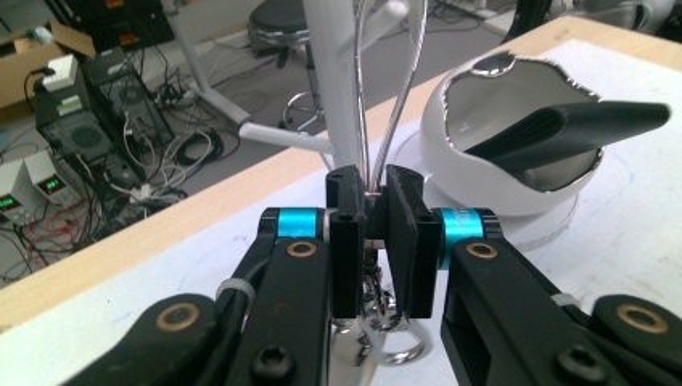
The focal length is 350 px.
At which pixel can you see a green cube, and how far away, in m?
I can't find the green cube in this picture.
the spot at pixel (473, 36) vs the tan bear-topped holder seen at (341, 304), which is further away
I don't see a tan bear-topped holder.
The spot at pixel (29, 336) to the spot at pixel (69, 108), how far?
1.115m or so.
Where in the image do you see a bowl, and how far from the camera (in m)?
(483, 176), 0.236m
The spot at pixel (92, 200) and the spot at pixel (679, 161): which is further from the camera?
The spot at pixel (92, 200) is farther.
